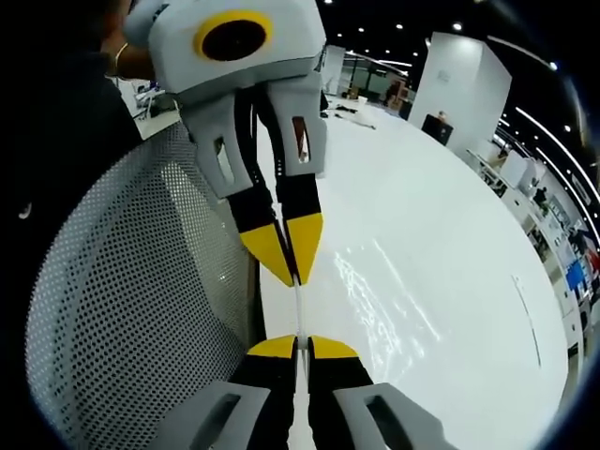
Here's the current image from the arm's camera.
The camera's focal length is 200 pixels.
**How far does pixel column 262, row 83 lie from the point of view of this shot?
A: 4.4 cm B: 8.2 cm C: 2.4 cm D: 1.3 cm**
B

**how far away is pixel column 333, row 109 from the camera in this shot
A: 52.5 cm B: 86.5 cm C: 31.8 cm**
B

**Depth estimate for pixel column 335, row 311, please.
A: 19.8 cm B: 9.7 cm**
A

